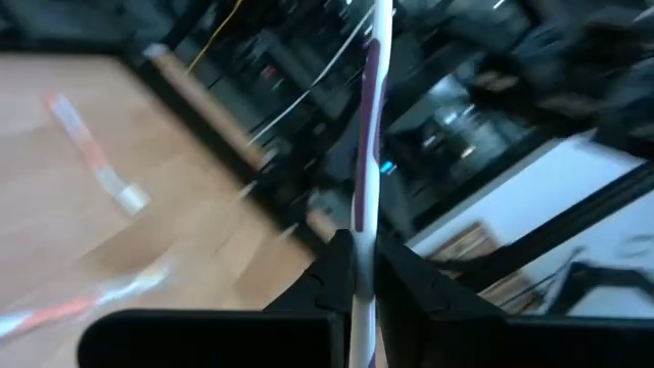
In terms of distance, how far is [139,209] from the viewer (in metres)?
0.397

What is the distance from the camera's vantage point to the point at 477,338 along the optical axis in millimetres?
41

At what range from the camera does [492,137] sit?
10.610ft

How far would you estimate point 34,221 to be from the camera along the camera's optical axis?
0.971ft

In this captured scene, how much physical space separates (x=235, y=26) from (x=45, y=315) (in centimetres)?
261.4

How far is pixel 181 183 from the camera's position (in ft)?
1.603

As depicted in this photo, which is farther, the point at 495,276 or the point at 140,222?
the point at 495,276

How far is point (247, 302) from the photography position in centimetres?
43.8

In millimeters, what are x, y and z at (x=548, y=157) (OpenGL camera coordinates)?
(1982, 268, -2978)

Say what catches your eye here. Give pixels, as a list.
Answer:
- toothbrush (365,153)

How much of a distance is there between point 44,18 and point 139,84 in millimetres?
145

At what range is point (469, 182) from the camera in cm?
330.0

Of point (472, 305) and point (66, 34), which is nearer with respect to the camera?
point (472, 305)

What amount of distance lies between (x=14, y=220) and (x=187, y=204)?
198 mm

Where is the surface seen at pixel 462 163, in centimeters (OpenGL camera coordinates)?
(134.2, 24.7, -334.7)

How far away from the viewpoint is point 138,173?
1.424ft

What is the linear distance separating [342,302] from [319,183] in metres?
0.513
